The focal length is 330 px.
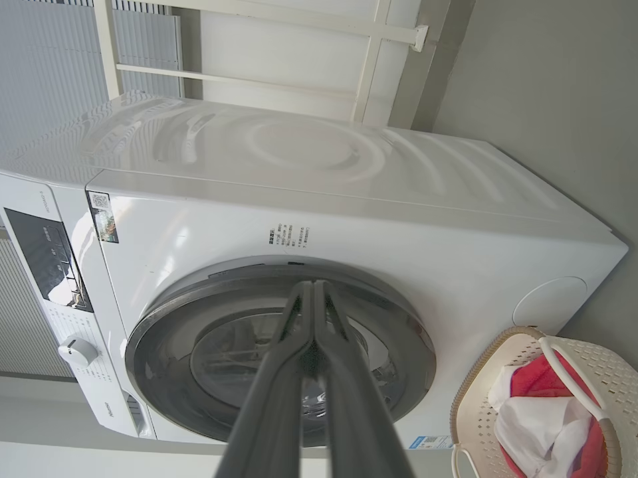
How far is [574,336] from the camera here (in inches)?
21.56

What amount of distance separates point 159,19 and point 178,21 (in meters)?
0.061

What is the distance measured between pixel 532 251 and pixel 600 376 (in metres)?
0.167

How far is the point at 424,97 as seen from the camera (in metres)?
1.101

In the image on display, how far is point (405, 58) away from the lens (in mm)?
1240

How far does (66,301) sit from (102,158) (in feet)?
0.700

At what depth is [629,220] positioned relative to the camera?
1.607ft

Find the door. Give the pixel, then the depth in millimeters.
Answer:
(177, 332), 448 millimeters

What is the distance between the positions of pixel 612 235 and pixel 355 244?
14.91 inches

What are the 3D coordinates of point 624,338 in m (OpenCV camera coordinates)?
(0.443, 0.144, 0.468)

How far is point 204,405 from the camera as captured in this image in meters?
0.555

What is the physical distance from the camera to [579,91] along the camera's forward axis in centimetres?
60.8

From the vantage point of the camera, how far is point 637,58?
50.5cm

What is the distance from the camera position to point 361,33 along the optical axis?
1131 millimetres

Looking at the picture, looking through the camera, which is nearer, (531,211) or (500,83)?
(531,211)

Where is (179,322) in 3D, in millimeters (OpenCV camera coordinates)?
(-193, 116, 432)

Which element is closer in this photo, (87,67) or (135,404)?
(135,404)

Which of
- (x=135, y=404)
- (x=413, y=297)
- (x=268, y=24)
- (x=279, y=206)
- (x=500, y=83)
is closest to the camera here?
(x=279, y=206)
